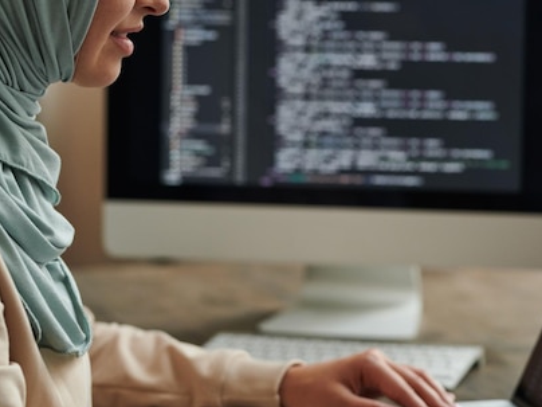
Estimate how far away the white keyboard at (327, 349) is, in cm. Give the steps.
Endpoints: (205, 346), (480, 362)
Physical size ≈ 28.0 cm
Size in the image = sqrt((480 - 205)^2 + (362 - 346)^2) = 275 px
Focal length ≈ 1710 px
Depth = focal length * physical size / size in the image = 1710 * 28.0 / 275 = 174.1 cm
